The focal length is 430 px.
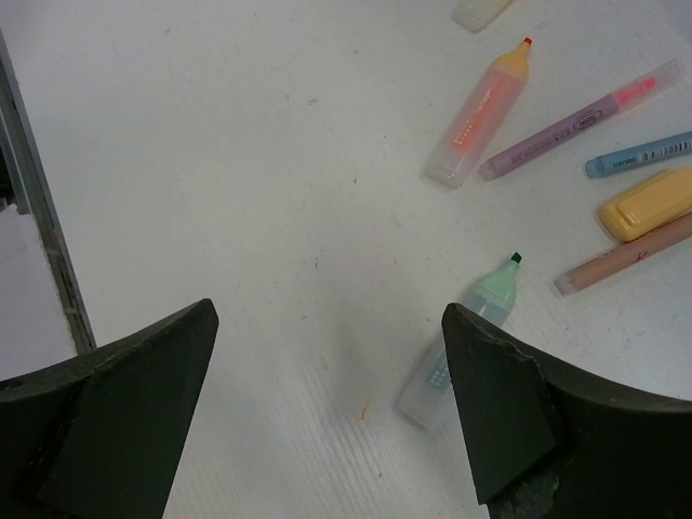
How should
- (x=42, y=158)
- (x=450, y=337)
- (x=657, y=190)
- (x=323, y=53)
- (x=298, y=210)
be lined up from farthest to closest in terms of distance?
(x=42, y=158) > (x=323, y=53) > (x=298, y=210) > (x=657, y=190) > (x=450, y=337)

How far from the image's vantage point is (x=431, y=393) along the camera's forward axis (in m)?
0.217

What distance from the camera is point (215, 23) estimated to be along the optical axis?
1.043 ft

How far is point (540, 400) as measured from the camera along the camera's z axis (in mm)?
77

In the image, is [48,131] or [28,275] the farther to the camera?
[48,131]

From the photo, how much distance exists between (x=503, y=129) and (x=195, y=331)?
0.697ft

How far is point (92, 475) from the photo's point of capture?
0.078 m

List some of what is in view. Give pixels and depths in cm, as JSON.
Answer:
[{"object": "thin purple pen", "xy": [577, 122], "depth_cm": 23.5}, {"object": "thin blue pen", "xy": [639, 155], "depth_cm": 22.3}, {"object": "teal marker", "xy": [430, 383], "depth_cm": 21.8}, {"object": "brownish pen", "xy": [622, 260], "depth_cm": 21.4}, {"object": "orange-pink marker", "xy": [481, 114], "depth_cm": 24.4}, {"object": "yellow eraser block", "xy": [648, 202], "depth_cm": 21.1}]

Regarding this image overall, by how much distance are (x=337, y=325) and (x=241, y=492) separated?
0.108m

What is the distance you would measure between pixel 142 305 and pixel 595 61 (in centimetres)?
32.0

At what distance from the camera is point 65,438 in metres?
0.070

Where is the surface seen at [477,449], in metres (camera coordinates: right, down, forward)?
(0.035, 0.050, 0.114)

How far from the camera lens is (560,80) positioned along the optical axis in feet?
0.825

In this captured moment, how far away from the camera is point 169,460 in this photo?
0.367 ft

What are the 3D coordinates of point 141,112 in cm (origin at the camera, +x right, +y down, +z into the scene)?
(-15.3, -11.4, 31.3)

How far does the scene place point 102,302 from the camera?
283 millimetres

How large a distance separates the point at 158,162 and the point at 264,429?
0.646 ft

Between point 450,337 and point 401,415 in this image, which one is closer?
point 450,337
